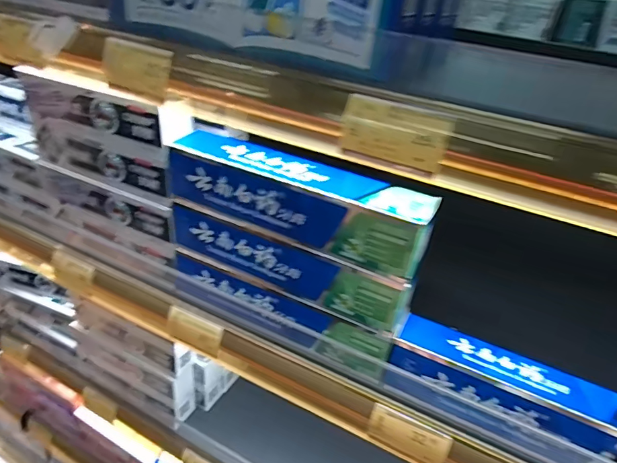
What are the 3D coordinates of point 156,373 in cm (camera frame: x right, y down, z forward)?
(-20.0, 18.6, 56.0)

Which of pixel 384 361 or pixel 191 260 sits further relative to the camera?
pixel 191 260

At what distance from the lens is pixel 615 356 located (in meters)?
0.560

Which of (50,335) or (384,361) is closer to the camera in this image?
(384,361)

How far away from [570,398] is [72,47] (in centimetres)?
48.8

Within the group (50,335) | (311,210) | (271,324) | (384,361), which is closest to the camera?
(311,210)

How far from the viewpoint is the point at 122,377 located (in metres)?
0.612

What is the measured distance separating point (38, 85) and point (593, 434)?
1.885 feet

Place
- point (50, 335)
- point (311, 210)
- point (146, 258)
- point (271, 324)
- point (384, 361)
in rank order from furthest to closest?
point (50, 335)
point (146, 258)
point (271, 324)
point (384, 361)
point (311, 210)

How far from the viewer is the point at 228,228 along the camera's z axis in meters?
0.387

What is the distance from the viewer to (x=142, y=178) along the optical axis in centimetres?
41.3

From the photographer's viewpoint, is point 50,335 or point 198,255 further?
point 50,335

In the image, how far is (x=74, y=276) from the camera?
1.674 ft

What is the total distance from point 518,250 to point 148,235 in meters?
0.565

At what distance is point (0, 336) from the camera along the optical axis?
2.391 ft

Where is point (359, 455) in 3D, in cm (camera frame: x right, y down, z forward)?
(8.2, 35.6, 67.7)

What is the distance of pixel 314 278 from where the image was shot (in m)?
0.362

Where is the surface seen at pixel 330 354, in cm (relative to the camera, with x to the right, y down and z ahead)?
(2.0, 11.3, 39.1)

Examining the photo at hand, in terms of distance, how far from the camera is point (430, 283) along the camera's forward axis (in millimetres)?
775

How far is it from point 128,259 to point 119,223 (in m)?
0.043

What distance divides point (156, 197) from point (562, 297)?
587 mm

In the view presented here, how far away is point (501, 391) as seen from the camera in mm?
329

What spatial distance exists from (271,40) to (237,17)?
30 millimetres
